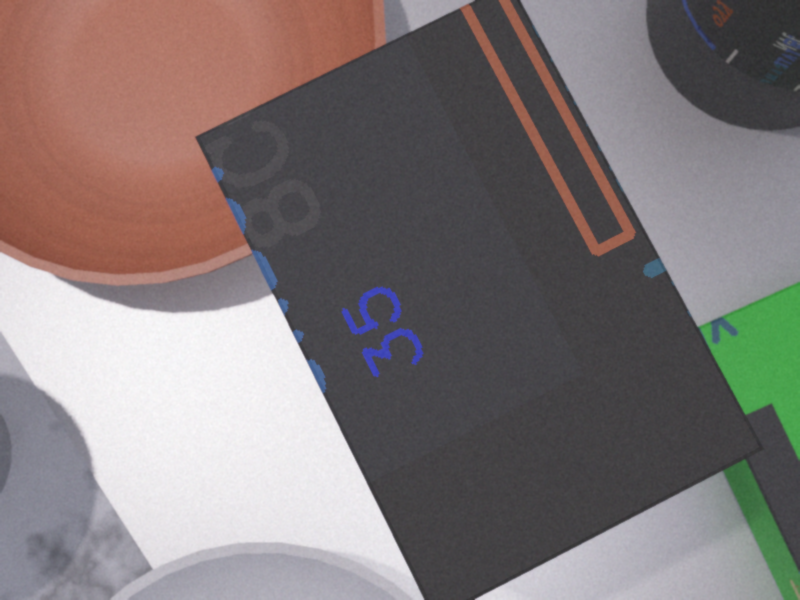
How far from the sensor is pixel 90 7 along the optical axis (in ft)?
1.195

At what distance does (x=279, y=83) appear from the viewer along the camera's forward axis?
0.361m

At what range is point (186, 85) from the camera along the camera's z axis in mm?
361

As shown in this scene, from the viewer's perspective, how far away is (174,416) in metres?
0.351

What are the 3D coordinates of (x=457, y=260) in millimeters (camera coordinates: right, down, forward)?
(10, -7, 196)

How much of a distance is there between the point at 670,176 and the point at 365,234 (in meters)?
0.190

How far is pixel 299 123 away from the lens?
199mm

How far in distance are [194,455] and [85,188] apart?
0.090m

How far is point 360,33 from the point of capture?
0.341 meters

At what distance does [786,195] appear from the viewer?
0.360 meters

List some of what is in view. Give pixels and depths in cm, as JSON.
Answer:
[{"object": "box", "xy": [476, 299], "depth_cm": 19.5}]

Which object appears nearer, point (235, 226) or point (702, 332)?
point (702, 332)

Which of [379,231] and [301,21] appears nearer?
[379,231]

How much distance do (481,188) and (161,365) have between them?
183 millimetres

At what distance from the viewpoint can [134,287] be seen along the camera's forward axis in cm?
35.6

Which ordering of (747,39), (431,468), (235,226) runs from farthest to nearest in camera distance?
(235,226), (747,39), (431,468)

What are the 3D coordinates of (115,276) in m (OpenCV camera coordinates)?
(-0.079, -0.007, 0.317)
